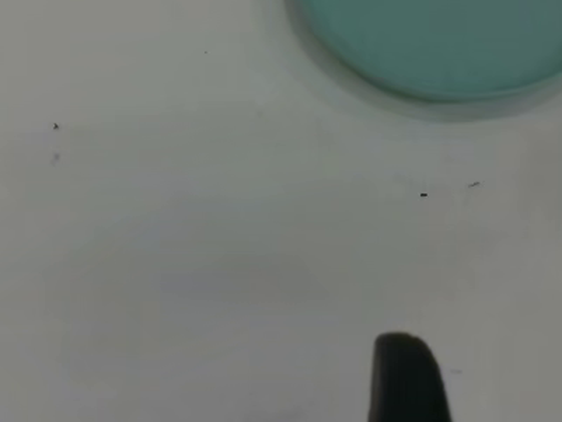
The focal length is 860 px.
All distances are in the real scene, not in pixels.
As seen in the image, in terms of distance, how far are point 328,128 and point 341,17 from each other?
0.253 ft

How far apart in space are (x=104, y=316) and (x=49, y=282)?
3.5 centimetres

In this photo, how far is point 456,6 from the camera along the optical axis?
524 millimetres

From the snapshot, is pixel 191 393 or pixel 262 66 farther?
pixel 262 66

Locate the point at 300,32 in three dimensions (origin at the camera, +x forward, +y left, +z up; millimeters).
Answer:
(518, -12, 108)

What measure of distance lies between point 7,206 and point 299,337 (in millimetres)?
175

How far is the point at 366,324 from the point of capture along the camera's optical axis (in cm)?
43.8

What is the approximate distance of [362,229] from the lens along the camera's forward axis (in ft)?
1.51

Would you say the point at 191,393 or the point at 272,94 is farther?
the point at 272,94

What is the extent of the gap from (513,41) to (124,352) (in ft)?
0.94

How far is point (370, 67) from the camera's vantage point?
501 mm

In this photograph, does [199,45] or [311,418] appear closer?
[311,418]

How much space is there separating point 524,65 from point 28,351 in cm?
31.8

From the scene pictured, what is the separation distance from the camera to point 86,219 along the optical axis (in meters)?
0.46

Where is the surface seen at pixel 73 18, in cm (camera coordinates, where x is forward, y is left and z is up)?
(52.3, 12.7, 11.8)

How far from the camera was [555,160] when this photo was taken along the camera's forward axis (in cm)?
48.0

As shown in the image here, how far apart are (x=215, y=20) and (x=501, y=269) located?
0.23m

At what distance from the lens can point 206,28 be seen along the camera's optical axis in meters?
0.52

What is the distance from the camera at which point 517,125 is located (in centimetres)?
49.0

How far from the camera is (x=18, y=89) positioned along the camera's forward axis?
501mm

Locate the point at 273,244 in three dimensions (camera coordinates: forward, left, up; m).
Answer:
(0.457, 0.004, -0.018)
